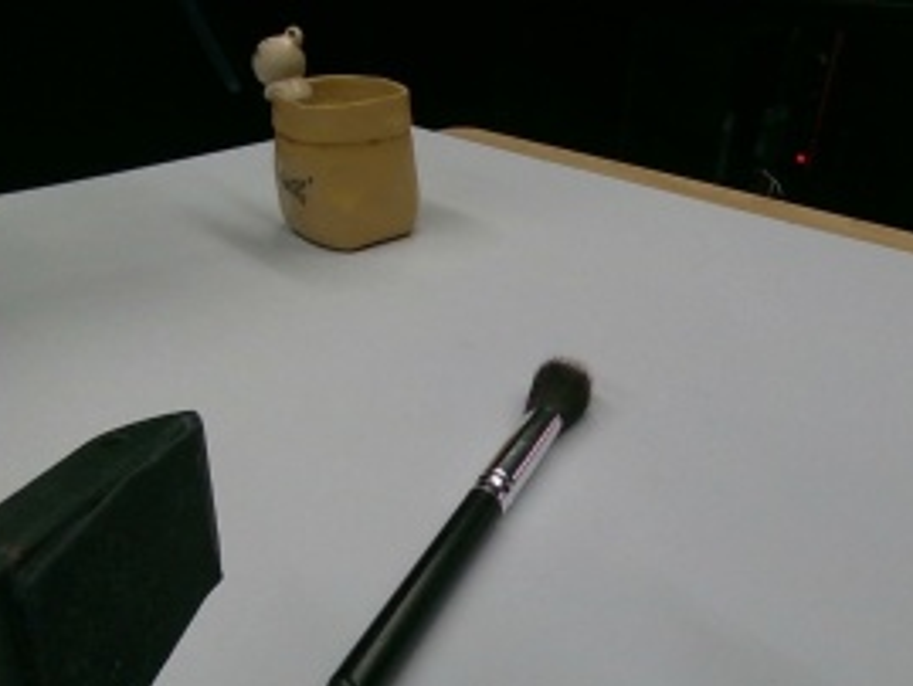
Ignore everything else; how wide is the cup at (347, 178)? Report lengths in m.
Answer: Around 0.072m, I'd say.
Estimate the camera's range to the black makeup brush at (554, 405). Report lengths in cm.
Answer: About 24.7cm.
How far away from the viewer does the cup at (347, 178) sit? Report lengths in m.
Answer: Looks like 0.381m.
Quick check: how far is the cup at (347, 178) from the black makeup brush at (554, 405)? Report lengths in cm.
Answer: I get 20.4cm.
